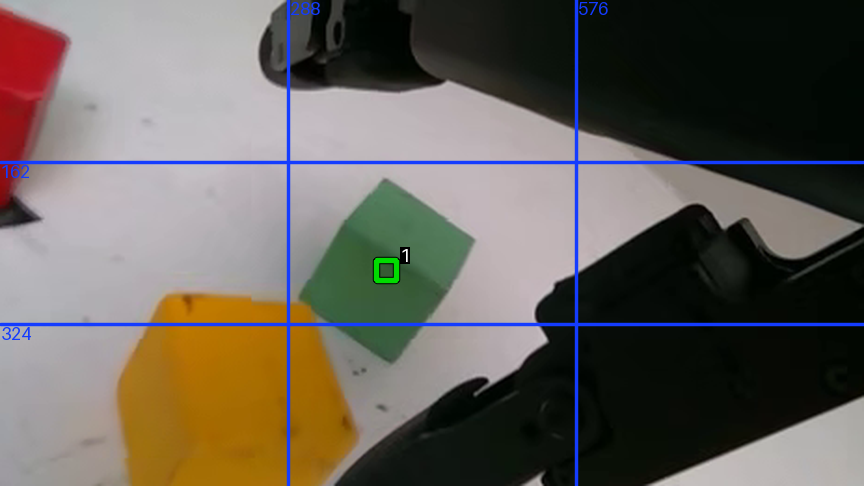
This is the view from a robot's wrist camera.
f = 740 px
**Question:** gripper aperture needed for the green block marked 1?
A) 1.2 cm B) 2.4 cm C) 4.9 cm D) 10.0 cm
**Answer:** C

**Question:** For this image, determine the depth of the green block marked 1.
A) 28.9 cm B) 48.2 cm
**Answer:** A

